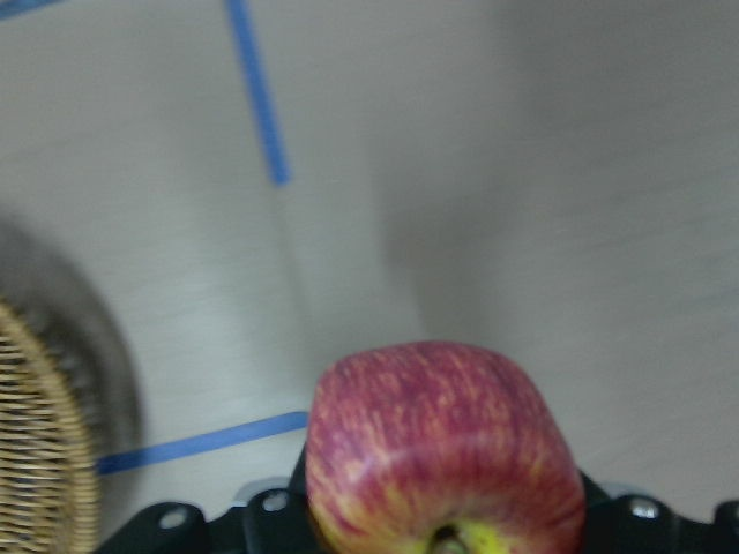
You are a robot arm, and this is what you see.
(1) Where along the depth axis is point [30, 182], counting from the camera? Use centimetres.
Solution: 27.3
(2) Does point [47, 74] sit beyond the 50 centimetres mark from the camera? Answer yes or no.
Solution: no
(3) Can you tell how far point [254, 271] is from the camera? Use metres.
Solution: 0.278
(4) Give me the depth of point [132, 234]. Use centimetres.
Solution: 27.6
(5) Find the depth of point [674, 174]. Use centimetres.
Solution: 26.3
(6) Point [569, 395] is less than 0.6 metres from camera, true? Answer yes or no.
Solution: yes
